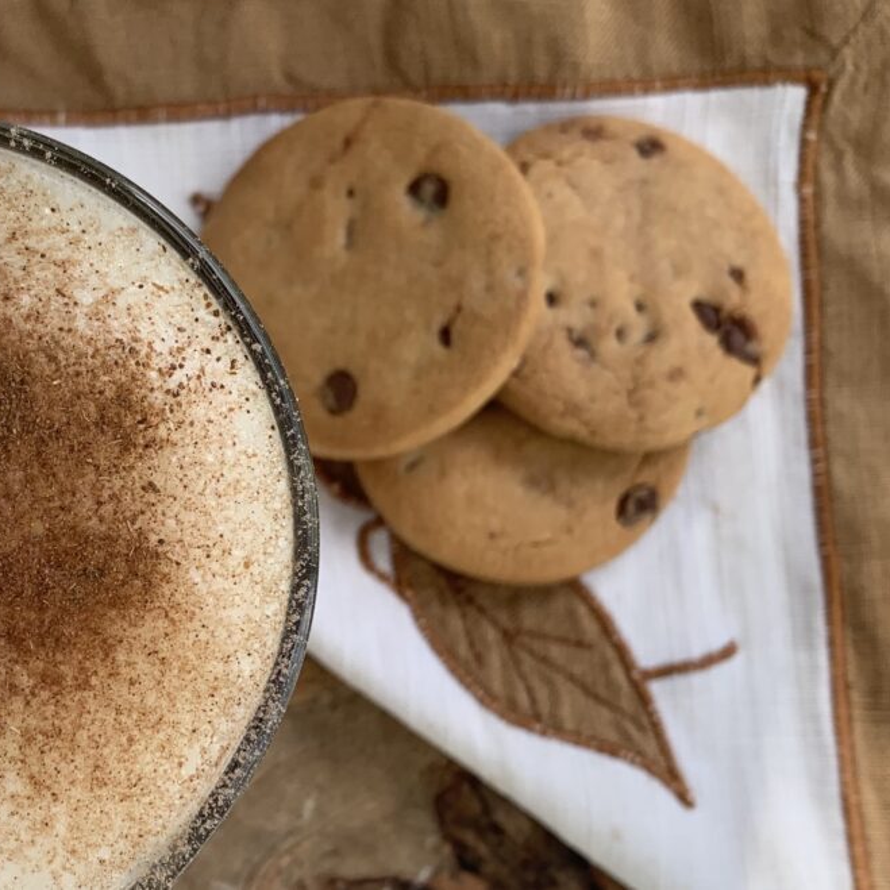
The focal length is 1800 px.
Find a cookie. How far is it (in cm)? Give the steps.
Location: (384, 268)
Opposite edges: (343, 104), (428, 439)
Size in the image = sqrt((428 - 343)^2 + (439 - 104)^2) = 346 px
Real size: about 4.8 cm
Depth = focal length * real size / size in the image = 1800 * 4.8 / 346 = 25.0 cm
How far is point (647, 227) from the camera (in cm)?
25.0
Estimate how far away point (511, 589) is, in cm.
26.0
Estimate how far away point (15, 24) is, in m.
0.251
